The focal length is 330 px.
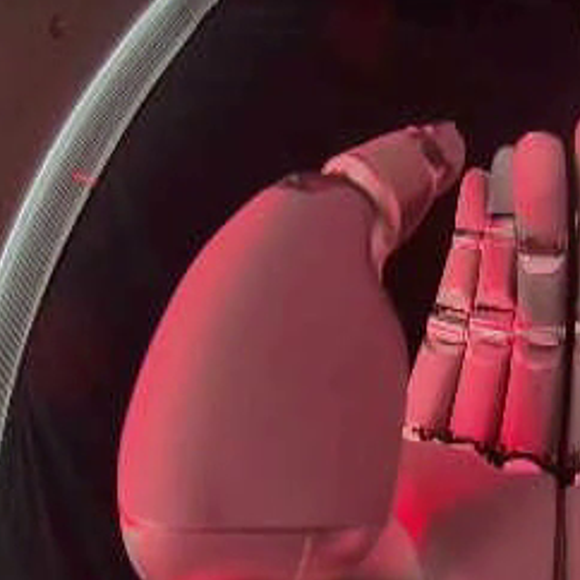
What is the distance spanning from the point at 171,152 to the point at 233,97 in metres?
0.268

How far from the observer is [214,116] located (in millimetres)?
1036

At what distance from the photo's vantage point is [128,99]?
125.0 cm

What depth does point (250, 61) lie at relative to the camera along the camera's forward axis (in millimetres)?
1045

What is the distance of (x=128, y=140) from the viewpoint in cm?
125.4

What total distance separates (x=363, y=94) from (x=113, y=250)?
0.918 m

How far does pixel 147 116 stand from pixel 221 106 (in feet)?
1.407

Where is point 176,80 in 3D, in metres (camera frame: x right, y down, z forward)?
(-0.514, -0.676, 1.238)

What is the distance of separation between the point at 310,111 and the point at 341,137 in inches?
5.45

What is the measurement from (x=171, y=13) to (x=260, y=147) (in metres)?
0.936

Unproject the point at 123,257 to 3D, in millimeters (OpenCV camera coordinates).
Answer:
(-567, -74, 1049)

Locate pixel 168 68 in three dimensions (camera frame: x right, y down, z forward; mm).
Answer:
(-586, -763, 1305)

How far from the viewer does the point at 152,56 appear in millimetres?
1277

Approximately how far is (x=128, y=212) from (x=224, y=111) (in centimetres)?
44.2

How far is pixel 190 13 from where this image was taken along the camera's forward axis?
1.330 meters

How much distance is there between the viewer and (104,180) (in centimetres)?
125.1

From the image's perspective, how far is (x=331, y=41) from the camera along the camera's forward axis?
89.2cm

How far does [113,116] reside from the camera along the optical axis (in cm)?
123.1

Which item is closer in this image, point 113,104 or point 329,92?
point 329,92
